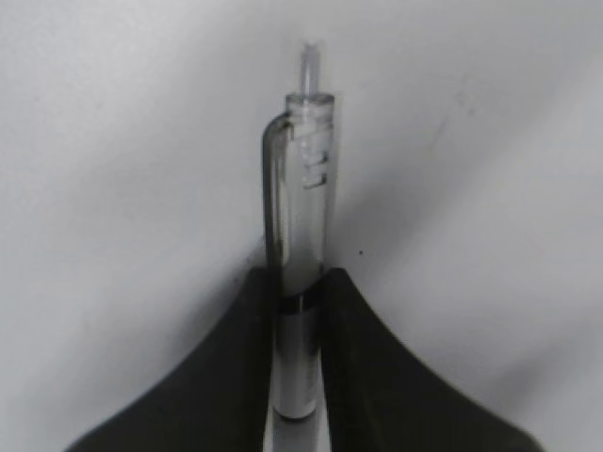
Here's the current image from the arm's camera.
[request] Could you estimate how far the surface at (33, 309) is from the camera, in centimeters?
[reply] about 11.4 cm
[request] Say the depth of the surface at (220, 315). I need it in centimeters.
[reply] about 11.9 cm
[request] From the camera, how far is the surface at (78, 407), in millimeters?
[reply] about 126 mm
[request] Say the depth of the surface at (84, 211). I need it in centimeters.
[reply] about 10.6 cm
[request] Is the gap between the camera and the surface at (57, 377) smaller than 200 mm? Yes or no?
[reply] yes
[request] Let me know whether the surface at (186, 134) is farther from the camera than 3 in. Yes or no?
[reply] yes
